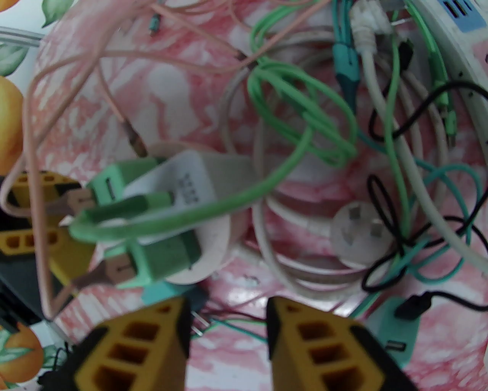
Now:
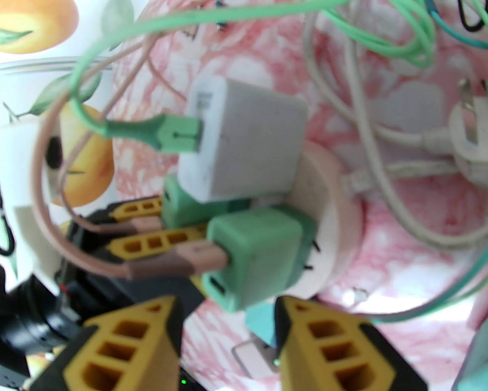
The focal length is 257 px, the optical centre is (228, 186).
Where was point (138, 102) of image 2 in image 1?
[58, 86]
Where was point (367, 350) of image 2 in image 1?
on the gripper
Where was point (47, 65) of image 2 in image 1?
out of view
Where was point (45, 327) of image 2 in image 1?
out of view
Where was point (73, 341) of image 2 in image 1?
on the gripper
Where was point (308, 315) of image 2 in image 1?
on the gripper
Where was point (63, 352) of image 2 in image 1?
on the gripper
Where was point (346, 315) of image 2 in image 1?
on the gripper
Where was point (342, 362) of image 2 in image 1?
on the gripper
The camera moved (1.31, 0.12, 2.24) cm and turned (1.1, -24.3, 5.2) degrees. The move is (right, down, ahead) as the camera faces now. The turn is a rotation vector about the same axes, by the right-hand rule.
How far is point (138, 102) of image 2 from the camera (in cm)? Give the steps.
Match in image 1: (58, 86)
Lens distortion: too large to triangulate
Depth by eye ≈ 39.2 cm
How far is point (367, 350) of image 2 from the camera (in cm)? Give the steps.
Match in image 1: it moves with the camera, so can't triangulate
Depth by eye ≈ 4.7 cm
